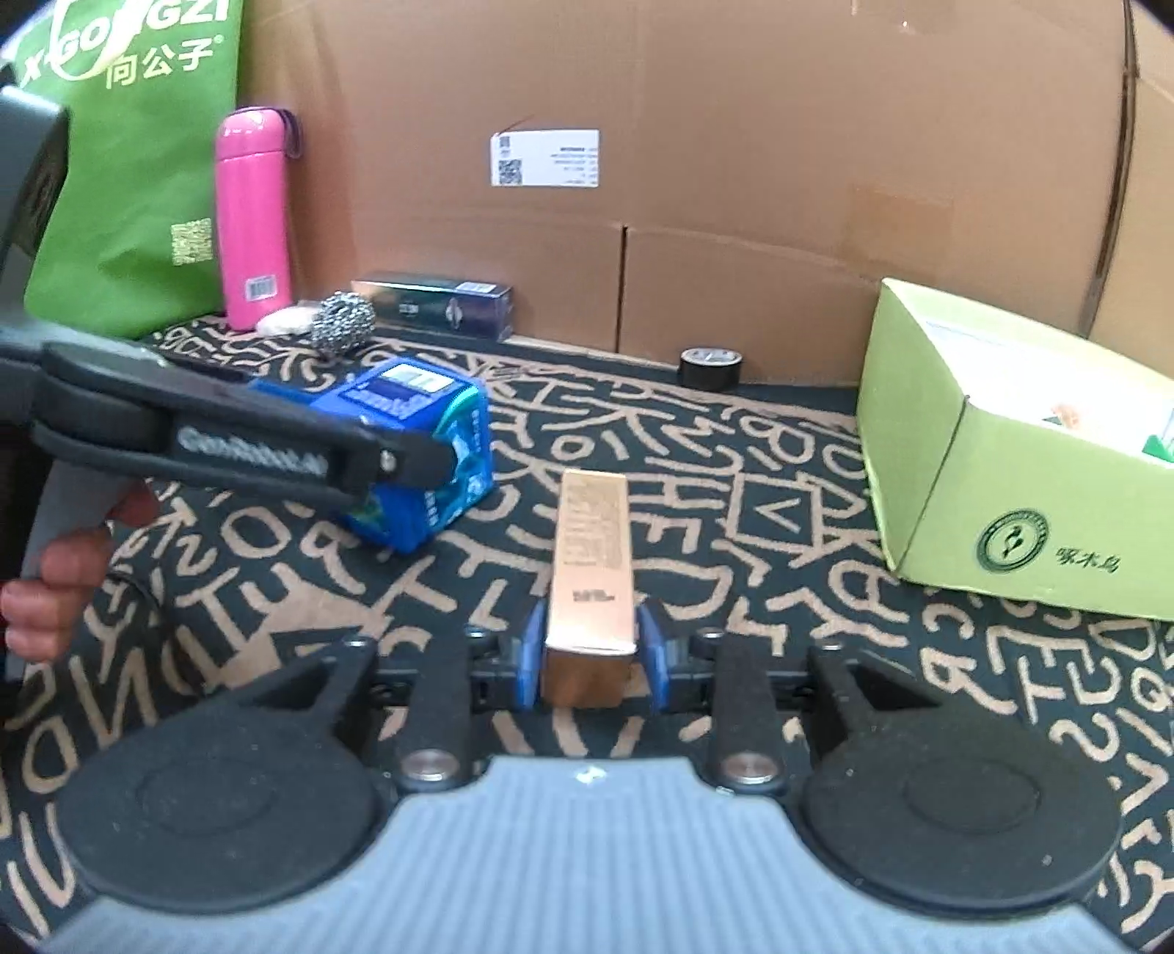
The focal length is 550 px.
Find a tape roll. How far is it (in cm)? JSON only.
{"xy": [706, 369], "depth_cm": 33.8}
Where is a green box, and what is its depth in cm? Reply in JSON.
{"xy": [1004, 432], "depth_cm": 15.0}
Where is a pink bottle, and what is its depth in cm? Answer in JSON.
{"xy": [254, 140], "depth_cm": 32.5}
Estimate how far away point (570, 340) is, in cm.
39.7
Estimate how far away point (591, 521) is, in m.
0.16
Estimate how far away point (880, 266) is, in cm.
29.2
